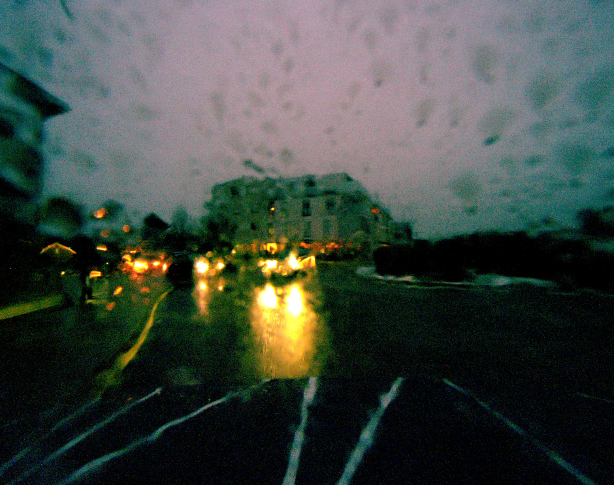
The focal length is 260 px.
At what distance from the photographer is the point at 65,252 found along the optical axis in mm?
7332

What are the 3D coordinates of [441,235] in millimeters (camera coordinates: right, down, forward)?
(8382, -400, 15800)

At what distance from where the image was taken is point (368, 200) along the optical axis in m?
39.7

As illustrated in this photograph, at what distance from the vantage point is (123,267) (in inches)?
318

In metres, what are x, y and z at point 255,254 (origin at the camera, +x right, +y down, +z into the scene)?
(-6.53, 1.49, 33.35)

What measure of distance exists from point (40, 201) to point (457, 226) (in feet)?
106

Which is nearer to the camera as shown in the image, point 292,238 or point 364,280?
point 364,280

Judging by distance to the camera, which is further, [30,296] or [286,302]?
[286,302]

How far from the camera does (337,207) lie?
35696 millimetres

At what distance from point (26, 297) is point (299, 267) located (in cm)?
1038

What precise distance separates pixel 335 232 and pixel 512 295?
2872 cm

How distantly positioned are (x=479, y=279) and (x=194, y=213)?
39.7m

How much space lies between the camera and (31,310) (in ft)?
18.7

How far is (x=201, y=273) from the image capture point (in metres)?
15.3

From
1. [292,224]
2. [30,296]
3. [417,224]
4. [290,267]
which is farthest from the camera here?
[417,224]

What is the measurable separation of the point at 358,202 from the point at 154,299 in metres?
29.3

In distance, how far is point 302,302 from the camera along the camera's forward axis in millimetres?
8063

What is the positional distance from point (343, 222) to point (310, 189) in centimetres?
718

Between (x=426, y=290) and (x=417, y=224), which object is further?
(x=417, y=224)

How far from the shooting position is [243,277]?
15462 mm

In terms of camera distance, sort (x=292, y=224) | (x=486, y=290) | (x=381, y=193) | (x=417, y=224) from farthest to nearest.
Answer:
(x=417, y=224), (x=381, y=193), (x=292, y=224), (x=486, y=290)

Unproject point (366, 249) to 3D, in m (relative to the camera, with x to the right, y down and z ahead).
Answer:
(8.88, 0.98, 38.11)

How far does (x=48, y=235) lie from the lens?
6.20 meters
